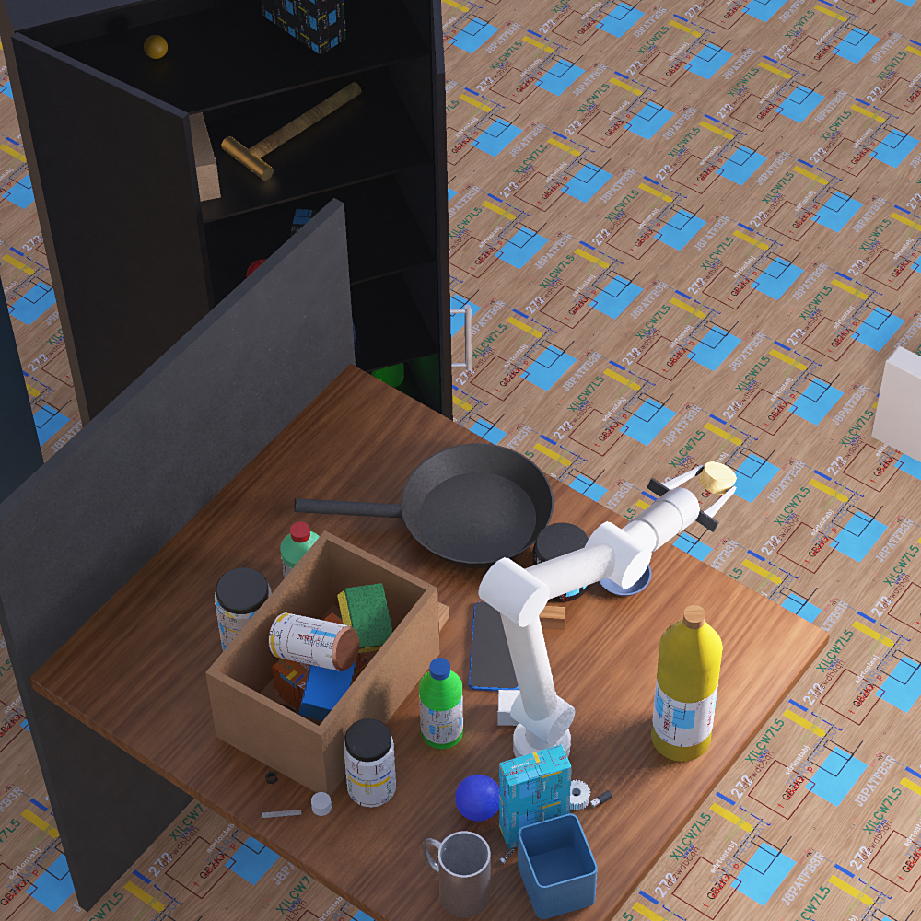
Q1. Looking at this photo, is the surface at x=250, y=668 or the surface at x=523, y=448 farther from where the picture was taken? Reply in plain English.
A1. Between the surface at x=523, y=448 and the surface at x=250, y=668, the one that lies farther from the camera is the surface at x=523, y=448.

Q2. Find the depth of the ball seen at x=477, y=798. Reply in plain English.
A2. Relative to the camera, the ball seen at x=477, y=798 sits at a depth of 3.39 meters.

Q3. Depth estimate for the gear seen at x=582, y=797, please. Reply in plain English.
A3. In camera coordinates, the gear seen at x=582, y=797 has a depth of 3.44 meters.

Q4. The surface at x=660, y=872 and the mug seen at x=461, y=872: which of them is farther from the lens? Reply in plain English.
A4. As for the surface at x=660, y=872 and the mug seen at x=461, y=872, the farther away is the surface at x=660, y=872.

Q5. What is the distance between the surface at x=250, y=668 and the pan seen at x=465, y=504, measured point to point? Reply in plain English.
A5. A string stretched from the surface at x=250, y=668 to the pan seen at x=465, y=504 would measure 0.49 meters.

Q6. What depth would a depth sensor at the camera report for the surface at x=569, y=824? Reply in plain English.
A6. The range from the camera to the surface at x=569, y=824 is 3.36 meters.

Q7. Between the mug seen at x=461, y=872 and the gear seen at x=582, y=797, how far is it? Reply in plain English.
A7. Measured in 3D, the distance from the gear seen at x=582, y=797 to the mug seen at x=461, y=872 is 0.21 meters.

